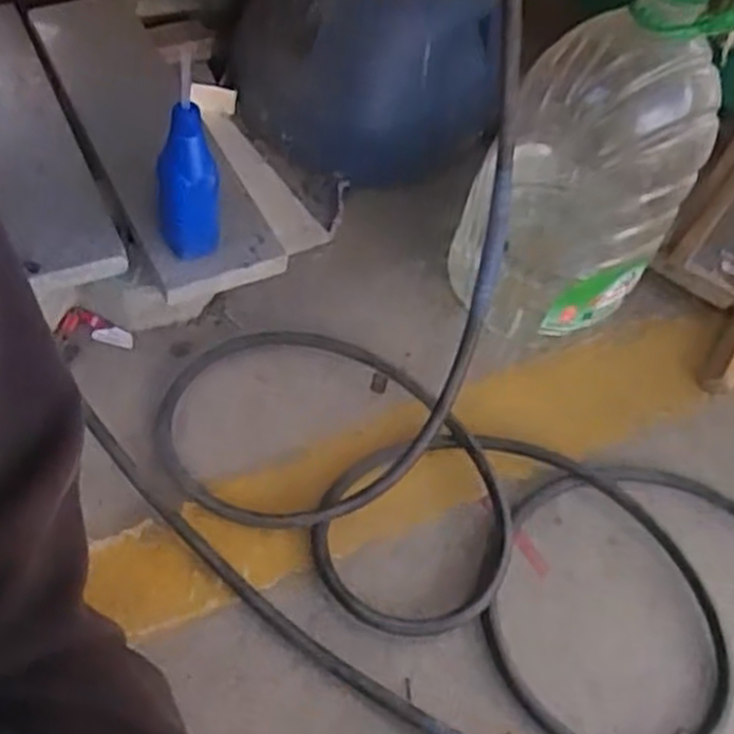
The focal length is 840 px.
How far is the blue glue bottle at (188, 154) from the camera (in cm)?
88.5
